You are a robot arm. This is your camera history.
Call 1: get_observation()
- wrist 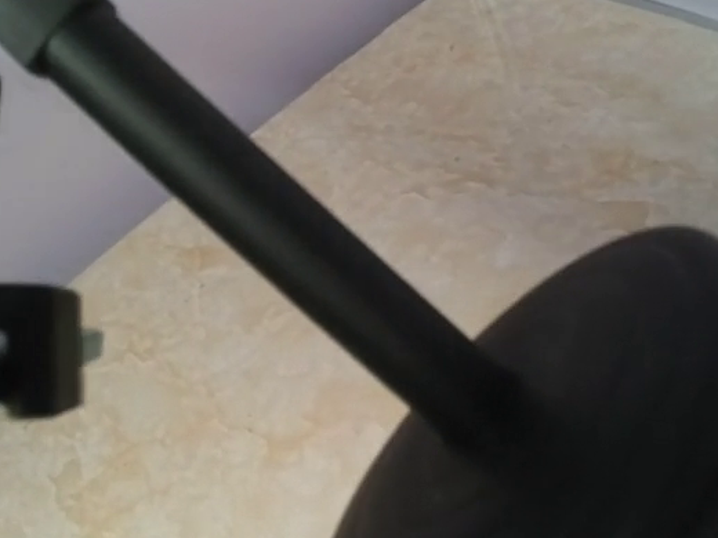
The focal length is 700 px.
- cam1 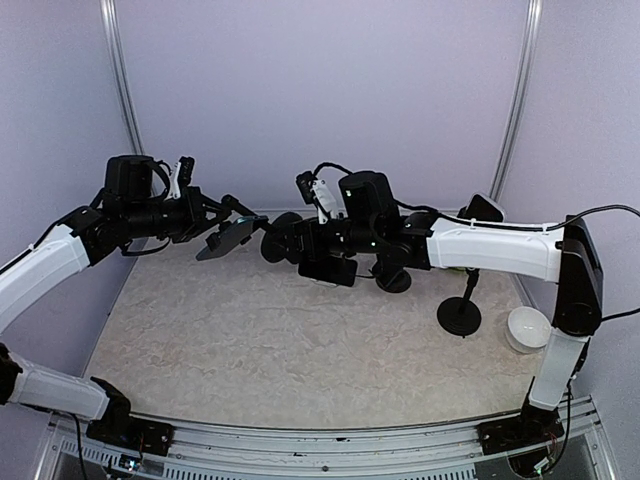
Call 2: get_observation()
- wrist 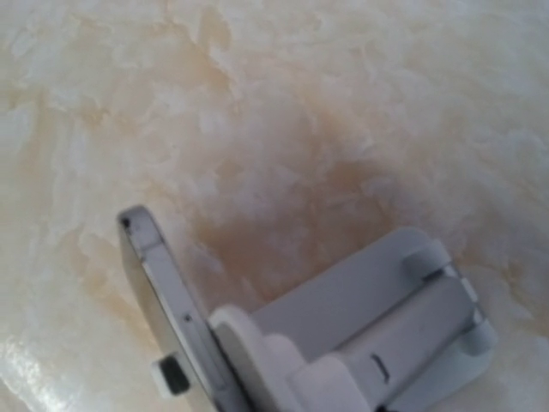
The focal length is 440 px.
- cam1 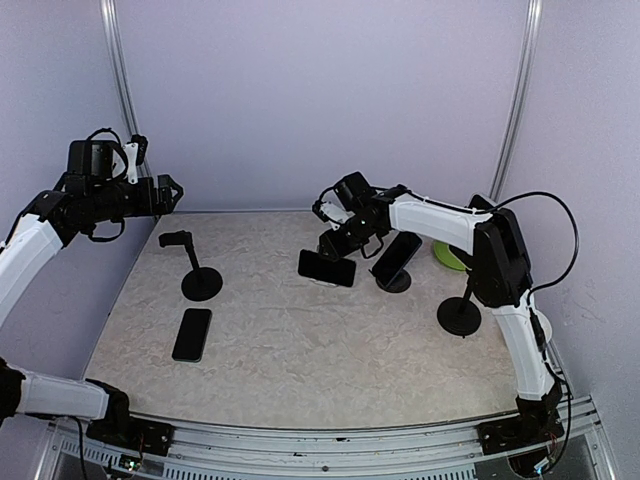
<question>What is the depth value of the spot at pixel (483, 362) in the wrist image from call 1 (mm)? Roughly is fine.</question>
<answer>131</answer>
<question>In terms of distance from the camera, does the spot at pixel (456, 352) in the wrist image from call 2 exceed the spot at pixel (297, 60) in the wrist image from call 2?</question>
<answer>No.</answer>
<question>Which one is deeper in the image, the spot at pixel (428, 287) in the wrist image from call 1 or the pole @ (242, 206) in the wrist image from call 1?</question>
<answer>spot at pixel (428, 287) in the wrist image from call 1</answer>
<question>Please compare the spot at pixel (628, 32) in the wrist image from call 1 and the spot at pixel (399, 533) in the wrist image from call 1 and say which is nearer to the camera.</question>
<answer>spot at pixel (399, 533) in the wrist image from call 1</answer>
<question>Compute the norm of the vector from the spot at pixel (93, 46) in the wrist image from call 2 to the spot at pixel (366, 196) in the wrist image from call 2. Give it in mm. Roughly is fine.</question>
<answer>157</answer>
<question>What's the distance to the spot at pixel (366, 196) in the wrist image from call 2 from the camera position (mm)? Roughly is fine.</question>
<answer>181</answer>
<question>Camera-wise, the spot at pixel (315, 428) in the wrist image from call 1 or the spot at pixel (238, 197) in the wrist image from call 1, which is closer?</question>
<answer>spot at pixel (238, 197) in the wrist image from call 1</answer>
